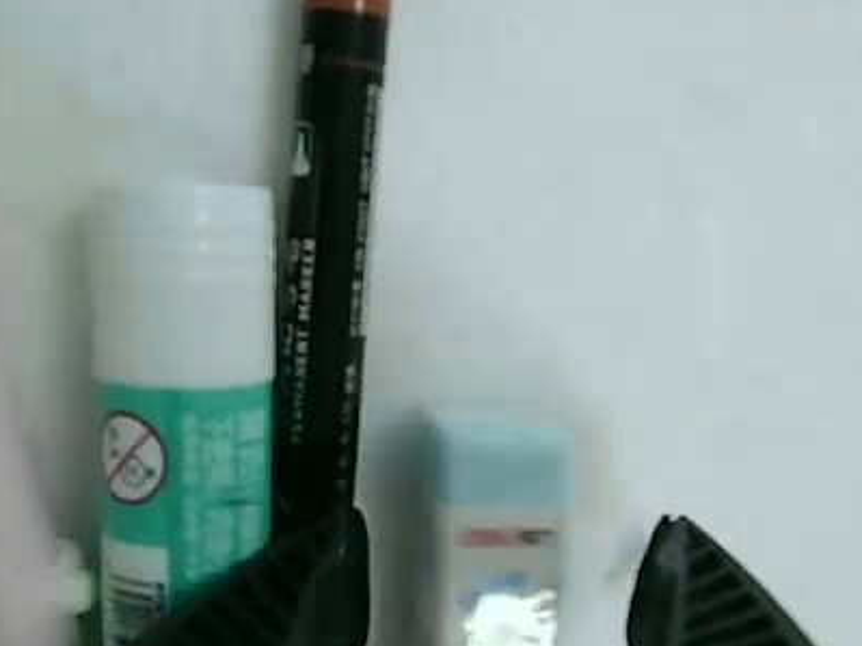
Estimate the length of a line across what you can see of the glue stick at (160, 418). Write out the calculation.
True size ≈ 2.1 cm
Opposite edges: (102, 418), (268, 418)
Apparent size = 268 − 102 = 166 px
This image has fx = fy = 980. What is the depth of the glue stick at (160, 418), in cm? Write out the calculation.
Distance = focal length × true size ÷ apparent size = 980 × 2.1 ÷ 166 = 12.4 cm
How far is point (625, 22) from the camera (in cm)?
14.3
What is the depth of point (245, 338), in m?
0.13
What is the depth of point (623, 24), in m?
0.14
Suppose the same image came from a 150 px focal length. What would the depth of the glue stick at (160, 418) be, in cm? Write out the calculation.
Distance = focal length × true size ÷ apparent size = 150 × 2.1 ÷ 166 = 1.9 cm
